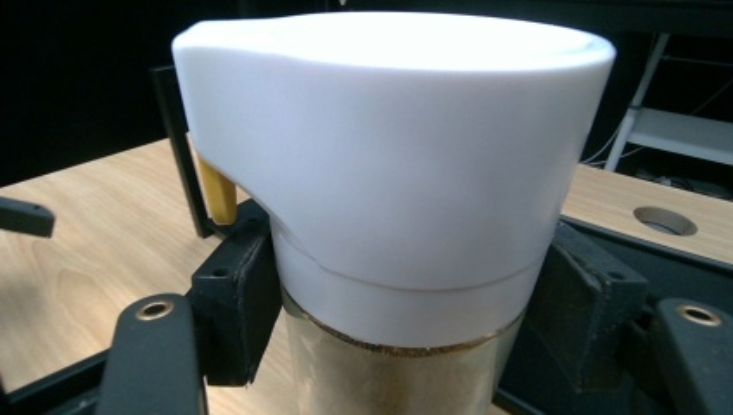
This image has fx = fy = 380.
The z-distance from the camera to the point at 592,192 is 409 mm.
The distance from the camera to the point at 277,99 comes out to 51 mm.
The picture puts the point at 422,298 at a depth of 62 mm.
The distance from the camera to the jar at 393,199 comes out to 53 mm.
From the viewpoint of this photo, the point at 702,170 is 1916 mm away.
